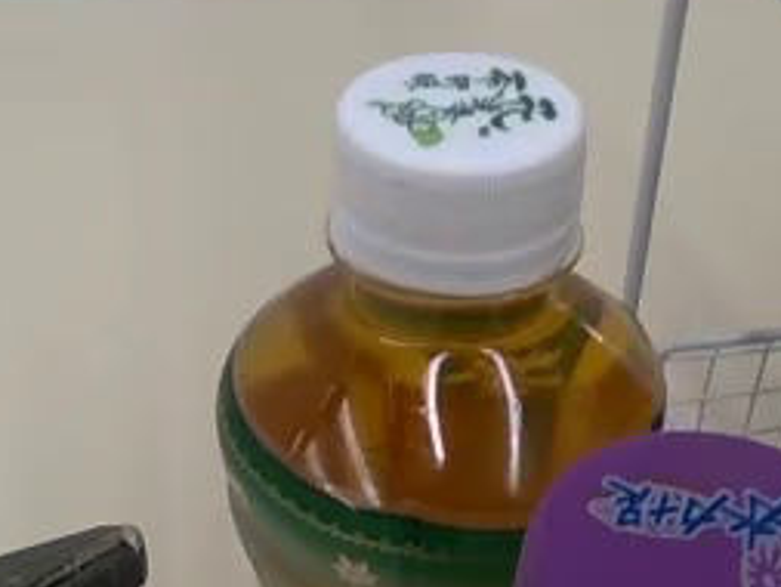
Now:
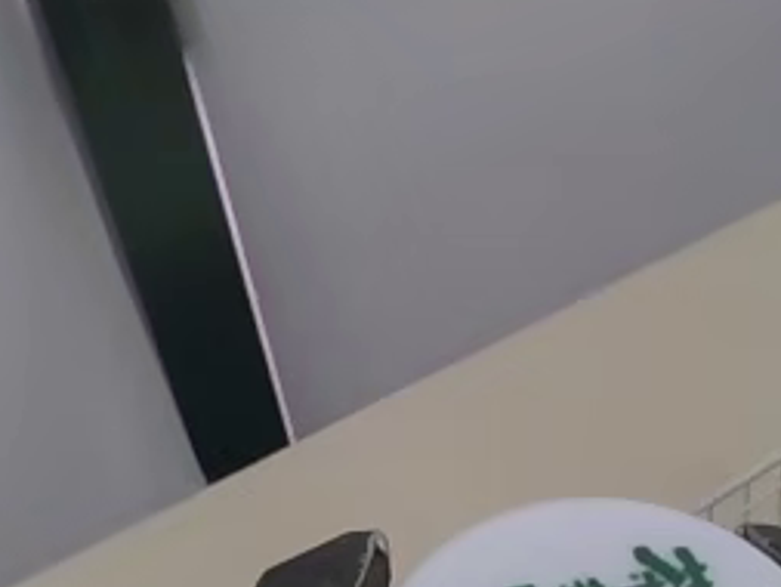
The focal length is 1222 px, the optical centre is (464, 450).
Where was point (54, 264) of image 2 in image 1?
out of view
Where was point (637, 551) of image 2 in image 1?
moved
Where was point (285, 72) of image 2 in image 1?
out of view
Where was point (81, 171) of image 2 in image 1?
out of view
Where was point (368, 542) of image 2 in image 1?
on the gripper
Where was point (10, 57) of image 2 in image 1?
out of view
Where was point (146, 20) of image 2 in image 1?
out of view
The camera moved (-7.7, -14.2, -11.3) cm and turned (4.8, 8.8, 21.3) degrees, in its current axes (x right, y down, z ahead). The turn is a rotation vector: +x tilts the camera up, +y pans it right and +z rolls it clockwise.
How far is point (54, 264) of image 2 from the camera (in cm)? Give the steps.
In image 1: out of view, so can't triangulate
Depth by eye ~ 69.2 cm
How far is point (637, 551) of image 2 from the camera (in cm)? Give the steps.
In image 1: it moved, so can't triangulate
Depth by eye ~ 8.3 cm
